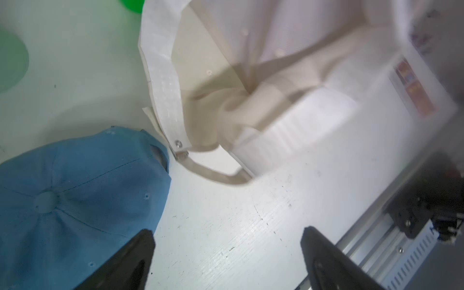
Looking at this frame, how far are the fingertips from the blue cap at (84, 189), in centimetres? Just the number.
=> 14.7
